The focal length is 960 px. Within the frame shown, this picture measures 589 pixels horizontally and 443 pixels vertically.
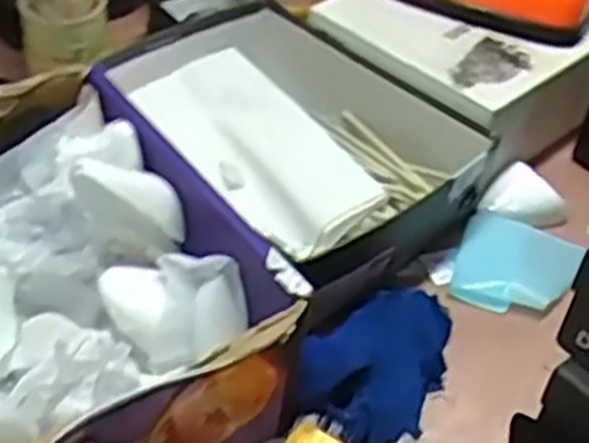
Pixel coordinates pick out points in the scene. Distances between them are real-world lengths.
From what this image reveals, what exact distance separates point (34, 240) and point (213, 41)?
13.11 inches

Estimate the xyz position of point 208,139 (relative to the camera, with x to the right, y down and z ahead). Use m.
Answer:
(-0.079, -0.075, 0.878)

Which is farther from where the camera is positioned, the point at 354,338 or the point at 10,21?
the point at 10,21

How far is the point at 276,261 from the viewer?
0.61m

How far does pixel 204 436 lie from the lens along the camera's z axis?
0.63 m

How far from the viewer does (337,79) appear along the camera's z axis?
3.006 ft

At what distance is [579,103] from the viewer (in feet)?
2.98

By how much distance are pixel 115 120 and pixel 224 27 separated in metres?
0.26

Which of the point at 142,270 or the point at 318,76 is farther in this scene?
the point at 318,76

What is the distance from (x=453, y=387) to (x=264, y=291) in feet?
0.67

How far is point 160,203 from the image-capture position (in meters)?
0.67

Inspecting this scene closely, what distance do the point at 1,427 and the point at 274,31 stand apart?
521mm

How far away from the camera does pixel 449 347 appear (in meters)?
0.77

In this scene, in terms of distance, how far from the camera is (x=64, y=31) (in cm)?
93.4

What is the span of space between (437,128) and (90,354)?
41.0cm

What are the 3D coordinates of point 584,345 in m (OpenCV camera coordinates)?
(0.194, 0.083, 0.638)

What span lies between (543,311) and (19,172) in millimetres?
437

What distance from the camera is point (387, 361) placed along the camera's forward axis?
709mm

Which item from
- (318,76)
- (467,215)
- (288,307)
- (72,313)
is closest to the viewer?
(288,307)

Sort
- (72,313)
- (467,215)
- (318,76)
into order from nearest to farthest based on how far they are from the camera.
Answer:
(72,313) → (467,215) → (318,76)

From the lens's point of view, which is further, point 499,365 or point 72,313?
point 499,365

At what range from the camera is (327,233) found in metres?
0.83

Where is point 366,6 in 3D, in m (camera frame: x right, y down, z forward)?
(0.068, -0.201, 0.910)
